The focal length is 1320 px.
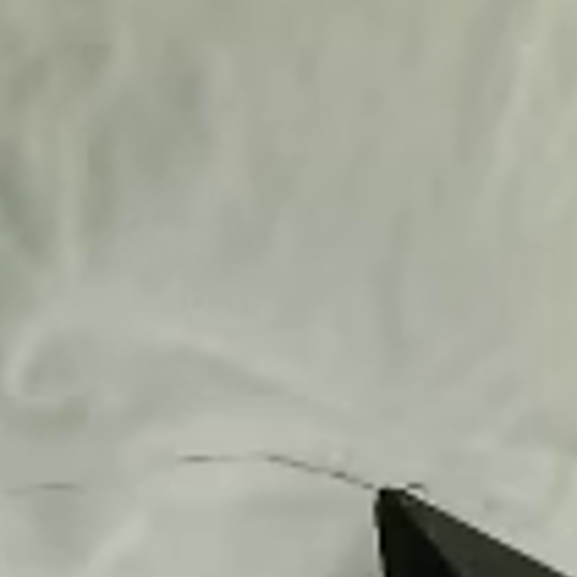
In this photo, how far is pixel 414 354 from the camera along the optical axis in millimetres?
307

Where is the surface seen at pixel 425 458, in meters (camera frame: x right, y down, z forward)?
(0.034, 0.043, 0.338)

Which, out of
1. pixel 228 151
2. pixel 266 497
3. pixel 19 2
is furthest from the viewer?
pixel 266 497

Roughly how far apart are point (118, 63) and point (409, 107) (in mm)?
80

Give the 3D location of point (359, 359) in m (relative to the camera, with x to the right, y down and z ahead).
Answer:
(0.015, 0.015, 0.289)

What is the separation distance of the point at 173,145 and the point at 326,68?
0.036 metres

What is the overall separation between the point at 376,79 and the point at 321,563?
12.8 centimetres

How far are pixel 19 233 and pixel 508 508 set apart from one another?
236mm

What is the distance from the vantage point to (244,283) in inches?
9.60

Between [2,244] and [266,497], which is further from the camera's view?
[266,497]

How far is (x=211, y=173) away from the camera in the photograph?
0.223 meters

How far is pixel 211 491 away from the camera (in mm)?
268

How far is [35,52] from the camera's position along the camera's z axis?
0.183 meters

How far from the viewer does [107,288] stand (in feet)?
0.708

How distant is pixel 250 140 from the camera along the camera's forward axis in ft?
0.744

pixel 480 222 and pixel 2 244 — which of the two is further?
pixel 480 222

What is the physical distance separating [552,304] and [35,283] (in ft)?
0.602

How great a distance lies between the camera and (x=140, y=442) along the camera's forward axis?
0.242 m

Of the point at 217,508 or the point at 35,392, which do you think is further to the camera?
the point at 217,508

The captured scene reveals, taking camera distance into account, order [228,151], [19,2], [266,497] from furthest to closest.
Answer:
1. [266,497]
2. [228,151]
3. [19,2]

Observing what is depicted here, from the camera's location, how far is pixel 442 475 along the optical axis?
1.146ft

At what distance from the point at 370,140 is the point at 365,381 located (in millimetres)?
64

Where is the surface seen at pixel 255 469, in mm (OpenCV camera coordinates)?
(-7, 38, 278)
